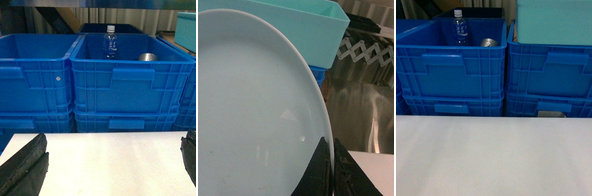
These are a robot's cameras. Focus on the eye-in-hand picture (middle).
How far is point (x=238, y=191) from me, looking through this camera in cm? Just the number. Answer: 12.0
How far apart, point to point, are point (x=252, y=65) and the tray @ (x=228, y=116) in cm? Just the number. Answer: 3.8
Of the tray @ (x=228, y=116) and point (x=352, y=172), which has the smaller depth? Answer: point (x=352, y=172)
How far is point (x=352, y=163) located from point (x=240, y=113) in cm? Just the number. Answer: 8.2
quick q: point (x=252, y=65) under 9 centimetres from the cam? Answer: No
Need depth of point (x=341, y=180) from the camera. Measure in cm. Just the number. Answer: 7.2
